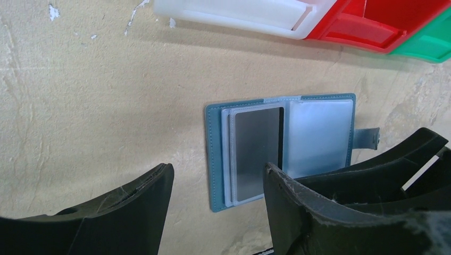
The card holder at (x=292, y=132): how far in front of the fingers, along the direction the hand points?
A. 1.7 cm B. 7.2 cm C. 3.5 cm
B
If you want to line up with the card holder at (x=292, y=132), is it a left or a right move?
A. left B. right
B
